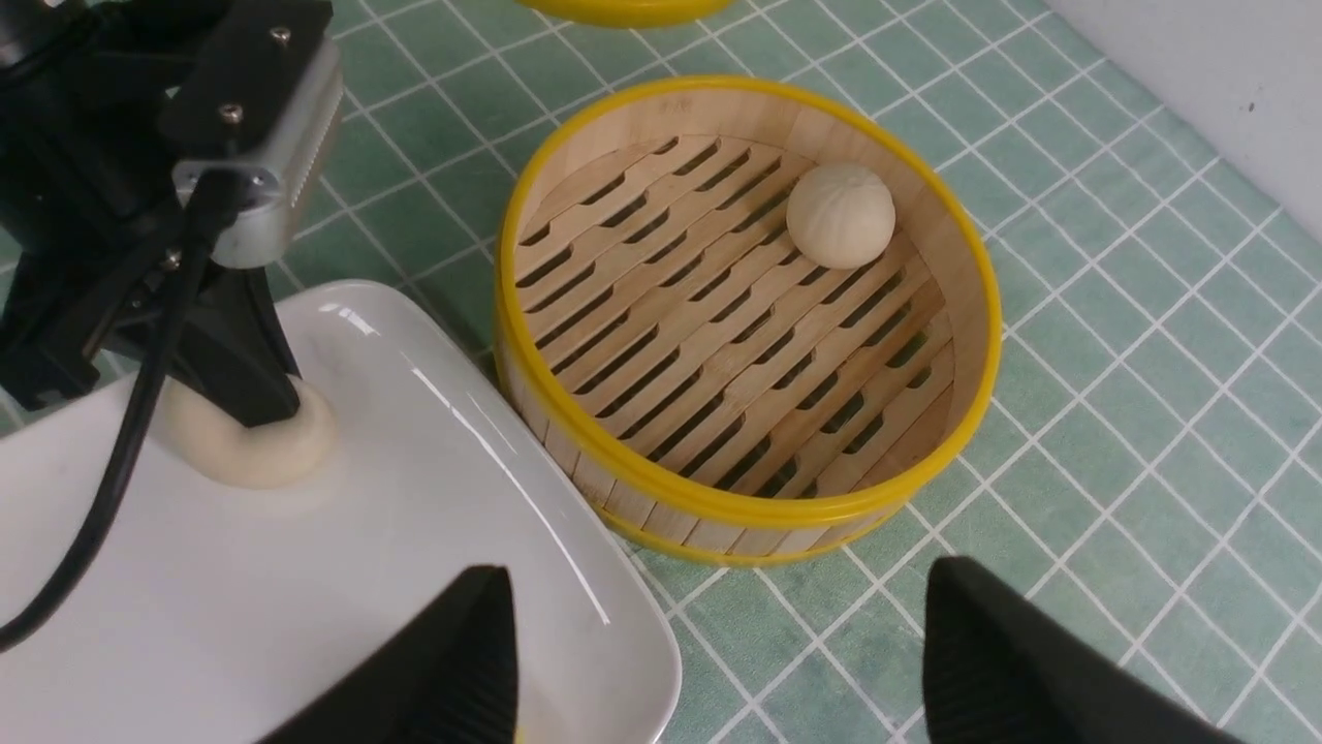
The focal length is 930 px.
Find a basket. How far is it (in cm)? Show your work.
Position in the image: (750, 389)
Endpoints: (575, 115), (902, 504)
Apparent size = sqrt((902 - 575)**2 + (504 - 115)**2) = 508 px
True size ~ 22.3 cm
Distance = focal length * true size / apparent size = 930 * 22.3 / 508 = 40.8 cm
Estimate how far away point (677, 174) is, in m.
0.474
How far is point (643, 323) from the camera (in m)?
0.426
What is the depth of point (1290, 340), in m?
0.543
